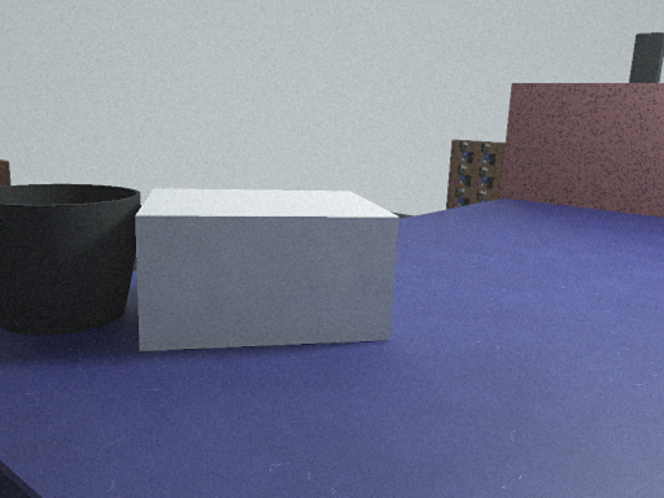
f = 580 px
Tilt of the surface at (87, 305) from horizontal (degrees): 78
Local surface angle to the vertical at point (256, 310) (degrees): 0
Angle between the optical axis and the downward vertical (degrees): 77
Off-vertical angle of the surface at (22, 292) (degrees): 11
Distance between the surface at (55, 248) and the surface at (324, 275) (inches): 7.3
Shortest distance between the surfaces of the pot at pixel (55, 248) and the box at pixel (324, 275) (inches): 0.2
